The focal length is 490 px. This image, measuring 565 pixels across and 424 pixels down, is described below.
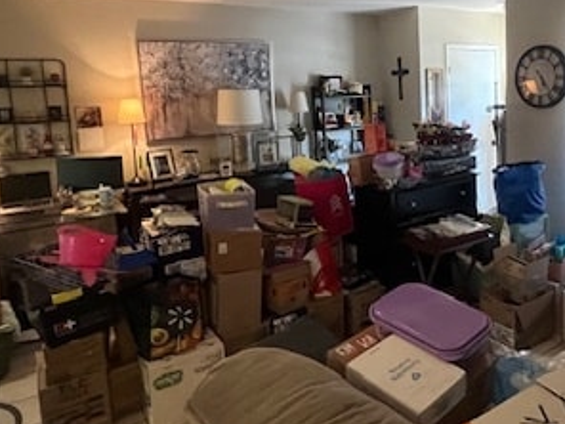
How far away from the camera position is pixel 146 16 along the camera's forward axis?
426 centimetres

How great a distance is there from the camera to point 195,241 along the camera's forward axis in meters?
2.61

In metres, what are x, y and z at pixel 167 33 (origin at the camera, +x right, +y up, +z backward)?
(-0.93, 1.54, -4.35)

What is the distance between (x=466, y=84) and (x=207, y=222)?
11.7 ft

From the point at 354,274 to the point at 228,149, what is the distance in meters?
2.09

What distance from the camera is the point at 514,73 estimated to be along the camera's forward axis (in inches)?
133

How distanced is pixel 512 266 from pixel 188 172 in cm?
277

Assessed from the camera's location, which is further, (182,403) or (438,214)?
(438,214)

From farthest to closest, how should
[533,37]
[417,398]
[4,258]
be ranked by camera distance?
[4,258] → [533,37] → [417,398]

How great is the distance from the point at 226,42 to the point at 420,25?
186cm

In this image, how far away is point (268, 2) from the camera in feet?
14.5

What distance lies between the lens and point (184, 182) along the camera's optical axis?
432 cm

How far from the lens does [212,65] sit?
177 inches

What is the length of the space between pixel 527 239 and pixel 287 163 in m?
2.34

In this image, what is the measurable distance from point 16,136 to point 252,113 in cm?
170

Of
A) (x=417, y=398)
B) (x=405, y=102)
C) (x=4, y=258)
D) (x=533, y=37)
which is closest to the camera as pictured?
(x=417, y=398)

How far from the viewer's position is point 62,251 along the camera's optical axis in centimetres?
265

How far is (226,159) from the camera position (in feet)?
15.4

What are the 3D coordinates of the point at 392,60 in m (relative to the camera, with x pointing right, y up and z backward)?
(1.17, 1.61, -4.93)

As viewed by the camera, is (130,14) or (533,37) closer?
(533,37)

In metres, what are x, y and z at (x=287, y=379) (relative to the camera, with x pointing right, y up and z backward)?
(0.03, -0.33, -1.09)

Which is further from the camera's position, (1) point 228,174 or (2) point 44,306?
(1) point 228,174

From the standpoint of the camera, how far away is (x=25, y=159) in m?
4.25
